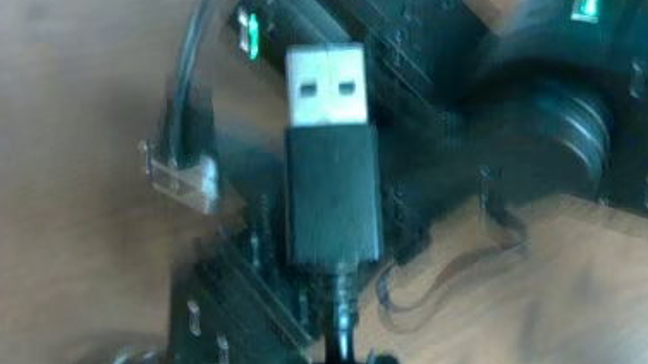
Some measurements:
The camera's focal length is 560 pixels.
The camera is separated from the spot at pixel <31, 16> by 19.2 in.
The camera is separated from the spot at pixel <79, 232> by 16.5 in.
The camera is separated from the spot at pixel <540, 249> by 20.4 in.
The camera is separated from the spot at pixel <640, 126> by 5.7 in.
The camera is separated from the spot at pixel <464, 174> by 6.5 in.
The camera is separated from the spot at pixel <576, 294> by 19.9 in.
